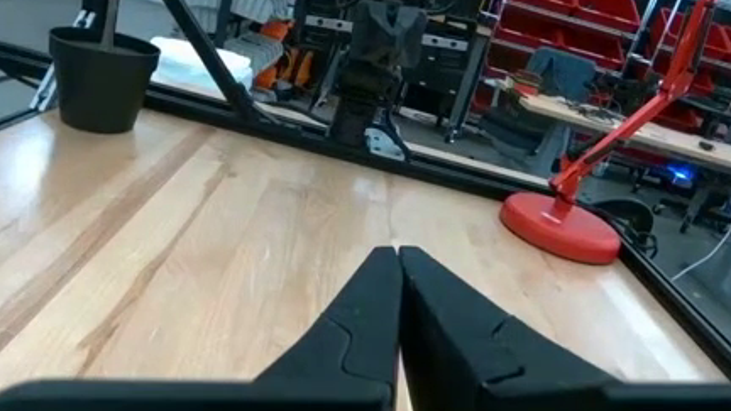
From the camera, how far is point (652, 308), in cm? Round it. It's roughly 59 cm from the lens.
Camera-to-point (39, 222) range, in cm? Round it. Roughly 41 cm from the viewpoint.
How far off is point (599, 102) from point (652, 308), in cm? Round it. Straight line: 301 cm.
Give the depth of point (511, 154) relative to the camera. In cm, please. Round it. It's roughly 358 cm from the lens.
